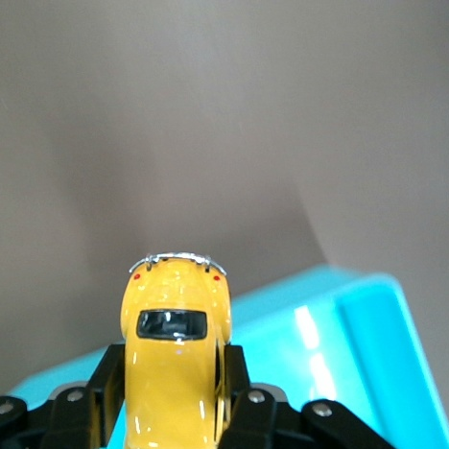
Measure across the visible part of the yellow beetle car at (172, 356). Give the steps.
True size ≈ 3.9 cm
Endpoints: (125, 356), (224, 356)
Apparent size = 224 − 125 = 99 px
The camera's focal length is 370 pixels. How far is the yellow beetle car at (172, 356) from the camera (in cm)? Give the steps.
Depth = focal length × true size ÷ apparent size = 370 × 3.9 ÷ 99 = 14.6 cm
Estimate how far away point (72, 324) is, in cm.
32.3
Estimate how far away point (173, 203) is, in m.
0.316
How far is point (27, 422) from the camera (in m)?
0.110
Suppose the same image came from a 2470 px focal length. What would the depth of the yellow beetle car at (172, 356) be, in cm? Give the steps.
Depth = focal length × true size ÷ apparent size = 2470 × 3.9 ÷ 99 = 97.3 cm
